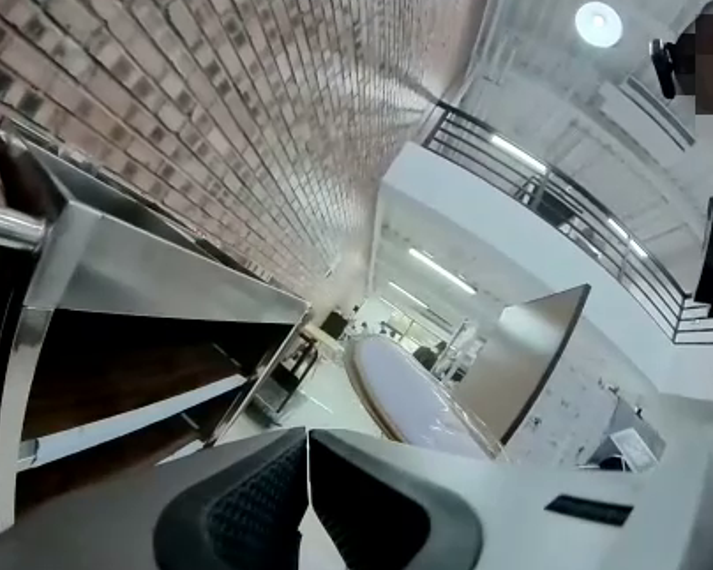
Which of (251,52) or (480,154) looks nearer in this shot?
(251,52)

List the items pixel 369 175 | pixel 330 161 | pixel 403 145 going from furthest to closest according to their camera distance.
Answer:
pixel 403 145, pixel 369 175, pixel 330 161

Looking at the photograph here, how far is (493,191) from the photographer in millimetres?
2788

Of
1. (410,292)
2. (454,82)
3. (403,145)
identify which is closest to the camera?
(403,145)

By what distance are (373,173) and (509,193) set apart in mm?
1657

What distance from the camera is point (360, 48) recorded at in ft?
3.52

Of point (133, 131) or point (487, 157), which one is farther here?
point (487, 157)

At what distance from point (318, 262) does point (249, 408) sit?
1.46 m

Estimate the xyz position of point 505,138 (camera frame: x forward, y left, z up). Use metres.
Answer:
(2.989, -1.919, 1.825)

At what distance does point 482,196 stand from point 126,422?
10.714ft

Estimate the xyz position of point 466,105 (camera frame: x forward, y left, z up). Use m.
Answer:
(4.397, -2.153, 3.343)

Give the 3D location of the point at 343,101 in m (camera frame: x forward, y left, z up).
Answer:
(1.244, 0.043, 0.962)

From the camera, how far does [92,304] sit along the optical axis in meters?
0.14

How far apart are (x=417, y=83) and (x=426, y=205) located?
1199 mm

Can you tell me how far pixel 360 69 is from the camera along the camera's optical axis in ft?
3.90

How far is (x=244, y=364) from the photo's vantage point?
2.636ft

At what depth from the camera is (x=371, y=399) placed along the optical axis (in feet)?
0.83

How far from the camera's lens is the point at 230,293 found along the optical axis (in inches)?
13.40

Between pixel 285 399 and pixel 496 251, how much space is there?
2539mm

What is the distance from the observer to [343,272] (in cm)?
382.3

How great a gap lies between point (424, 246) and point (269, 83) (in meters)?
3.51

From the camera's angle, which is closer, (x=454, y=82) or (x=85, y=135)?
(x=85, y=135)

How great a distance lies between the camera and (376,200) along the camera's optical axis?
10.377 feet
